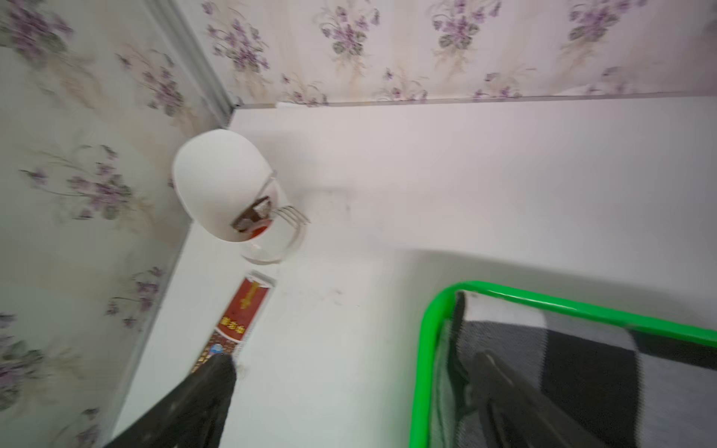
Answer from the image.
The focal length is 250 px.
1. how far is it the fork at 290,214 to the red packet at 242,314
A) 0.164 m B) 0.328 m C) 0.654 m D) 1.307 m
A) 0.164 m
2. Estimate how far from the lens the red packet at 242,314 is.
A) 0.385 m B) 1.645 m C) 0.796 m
A) 0.385 m
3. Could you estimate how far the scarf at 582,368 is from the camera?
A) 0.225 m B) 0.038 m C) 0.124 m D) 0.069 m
A) 0.225 m
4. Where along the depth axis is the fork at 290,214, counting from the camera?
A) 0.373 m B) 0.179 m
A) 0.373 m
